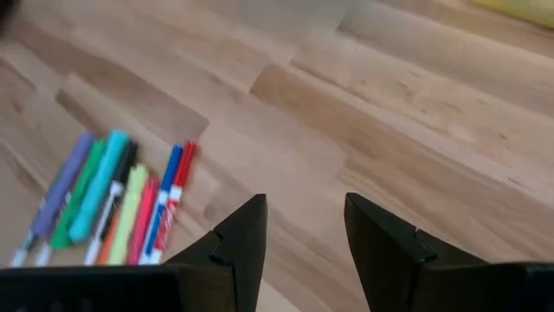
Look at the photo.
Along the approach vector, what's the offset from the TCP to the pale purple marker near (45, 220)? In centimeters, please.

16.9

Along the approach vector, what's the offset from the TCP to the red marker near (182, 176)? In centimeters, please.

15.7

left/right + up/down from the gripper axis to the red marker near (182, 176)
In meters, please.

left by 0.108; down by 0.060

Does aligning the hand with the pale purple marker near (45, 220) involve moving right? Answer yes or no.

No

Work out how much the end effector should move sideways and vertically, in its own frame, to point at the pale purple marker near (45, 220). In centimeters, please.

left by 27.3; down by 12.0

